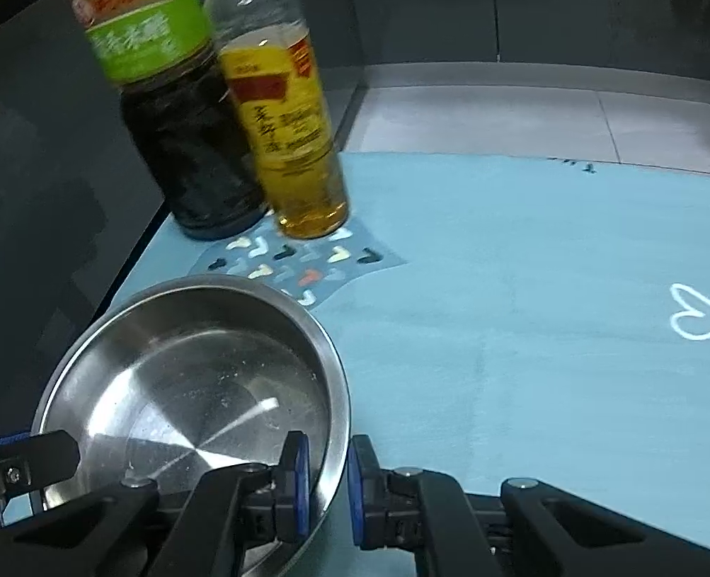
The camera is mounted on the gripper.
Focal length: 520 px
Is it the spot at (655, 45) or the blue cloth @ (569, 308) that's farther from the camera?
Looks like the spot at (655, 45).

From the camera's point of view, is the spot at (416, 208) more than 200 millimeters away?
Yes

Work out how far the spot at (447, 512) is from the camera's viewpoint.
Depth: 79 millimeters.

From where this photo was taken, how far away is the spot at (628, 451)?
Its depth is about 222 millimeters.

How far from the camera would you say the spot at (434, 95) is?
It's about 1429 millimeters away.

